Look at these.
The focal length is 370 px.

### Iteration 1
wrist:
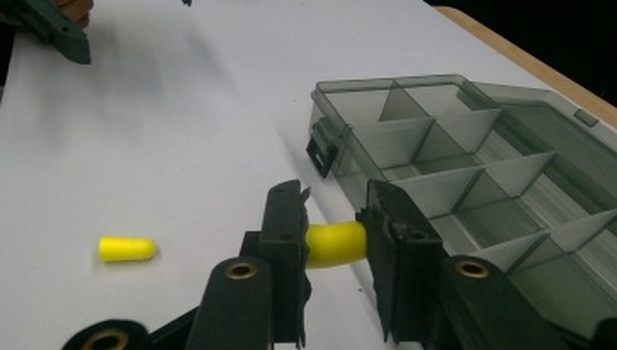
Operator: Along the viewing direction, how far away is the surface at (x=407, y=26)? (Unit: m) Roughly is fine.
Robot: 0.48 m
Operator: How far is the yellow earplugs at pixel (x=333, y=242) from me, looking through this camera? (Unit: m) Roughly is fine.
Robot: 0.10 m
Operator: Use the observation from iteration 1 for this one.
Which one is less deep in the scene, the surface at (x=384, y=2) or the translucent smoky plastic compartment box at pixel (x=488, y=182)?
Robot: The translucent smoky plastic compartment box at pixel (x=488, y=182)
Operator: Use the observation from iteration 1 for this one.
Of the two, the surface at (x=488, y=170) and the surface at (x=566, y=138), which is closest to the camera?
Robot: The surface at (x=488, y=170)

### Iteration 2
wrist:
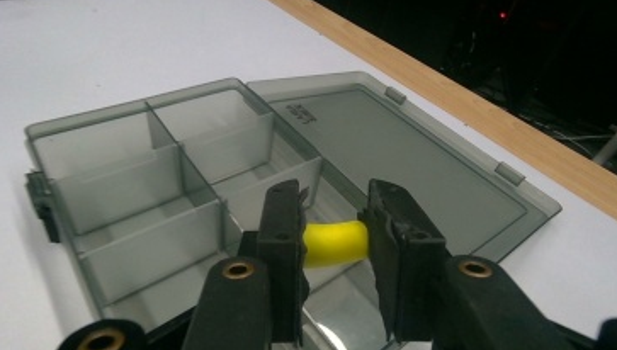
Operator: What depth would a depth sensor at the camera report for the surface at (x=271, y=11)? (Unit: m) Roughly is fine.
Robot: 0.47 m
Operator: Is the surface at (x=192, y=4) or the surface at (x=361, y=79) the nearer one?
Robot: The surface at (x=361, y=79)

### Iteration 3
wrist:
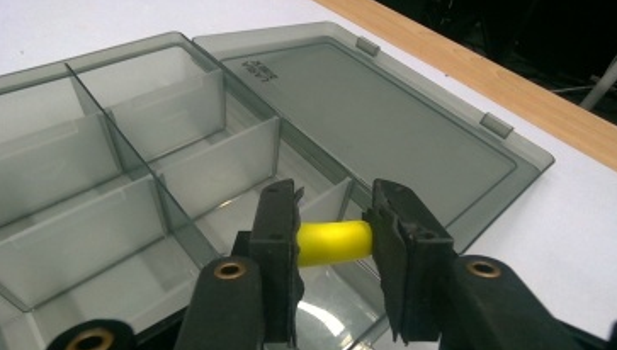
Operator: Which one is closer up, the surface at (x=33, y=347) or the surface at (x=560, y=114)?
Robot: The surface at (x=33, y=347)
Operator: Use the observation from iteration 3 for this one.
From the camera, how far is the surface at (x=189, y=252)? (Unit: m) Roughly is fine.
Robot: 0.16 m

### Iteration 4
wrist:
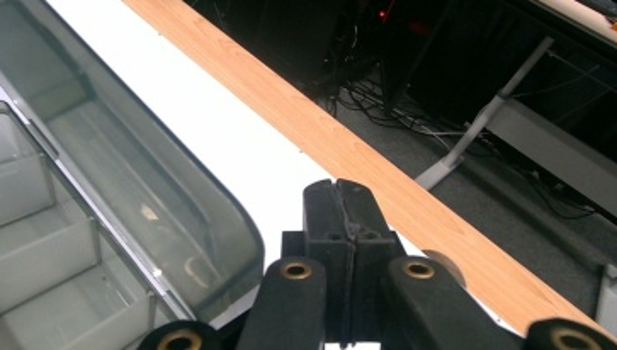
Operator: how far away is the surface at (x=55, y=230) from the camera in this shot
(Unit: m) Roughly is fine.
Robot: 0.20 m
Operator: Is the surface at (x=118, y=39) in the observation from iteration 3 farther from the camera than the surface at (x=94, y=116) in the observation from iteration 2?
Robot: Yep

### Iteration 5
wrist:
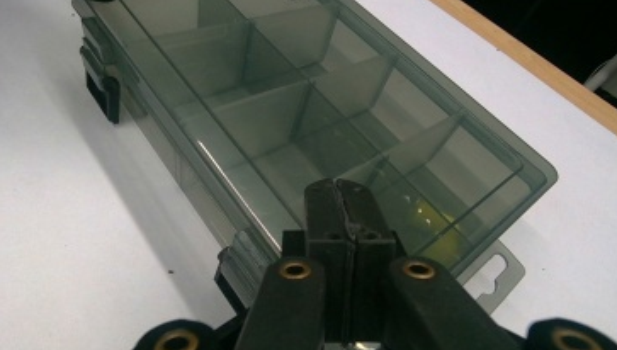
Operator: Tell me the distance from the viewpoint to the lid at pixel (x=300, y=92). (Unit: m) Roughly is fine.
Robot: 0.17 m
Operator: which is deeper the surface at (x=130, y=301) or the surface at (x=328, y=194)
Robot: The surface at (x=130, y=301)
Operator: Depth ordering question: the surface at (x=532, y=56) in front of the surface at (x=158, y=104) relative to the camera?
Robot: Nope
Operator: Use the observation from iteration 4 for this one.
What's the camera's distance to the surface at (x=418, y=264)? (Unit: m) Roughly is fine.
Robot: 0.07 m
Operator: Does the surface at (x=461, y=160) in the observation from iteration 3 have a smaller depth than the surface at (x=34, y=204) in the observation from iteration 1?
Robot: Nope
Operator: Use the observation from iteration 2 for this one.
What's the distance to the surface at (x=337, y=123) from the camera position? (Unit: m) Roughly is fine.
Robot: 0.29 m
